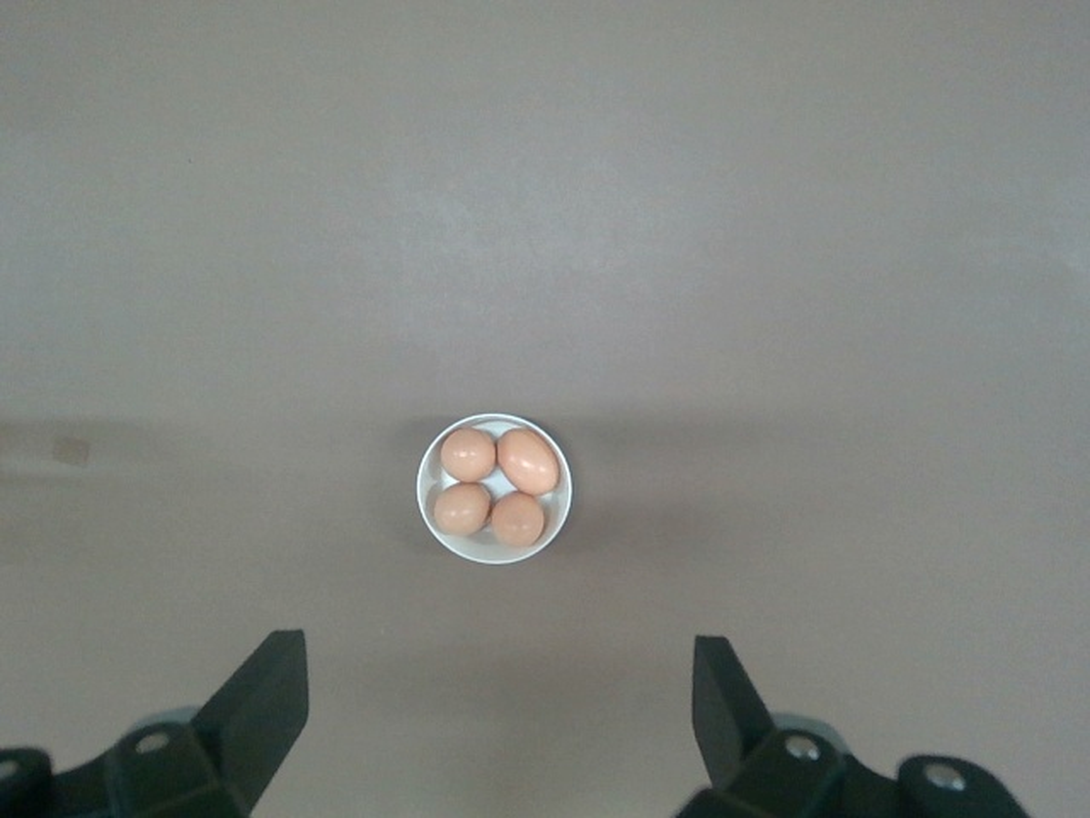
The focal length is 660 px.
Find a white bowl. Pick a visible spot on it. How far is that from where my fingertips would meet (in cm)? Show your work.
Where the fingertips would meet: at (505, 651), depth ≈ 16.4 cm
White bowl: at (479, 546), depth ≈ 52.1 cm
Forward = object depth − fingertip depth = 52.1 − 16.4 = 35.7 cm
Right of the fingertips ≈ -4.4 cm
Down from the fingertips ≈ 4.6 cm
Total distance = √(forward² + right² + down²) = √(35.7² + (-4.4)² + 4.6²) = 36.3 cm
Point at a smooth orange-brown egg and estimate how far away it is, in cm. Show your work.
Location: (460, 512)
Edge pixels: (433, 508), (487, 508)
Size in pixels = 487 − 433 = 54 px
Actual size ≈ 4.2 cm
Depth = focal length × actual size ÷ size in pixels = 660 × 4.2 ÷ 54 = 51.3 cm
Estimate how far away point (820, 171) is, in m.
0.518
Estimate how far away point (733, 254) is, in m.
0.528
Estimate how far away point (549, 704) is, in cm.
58.2
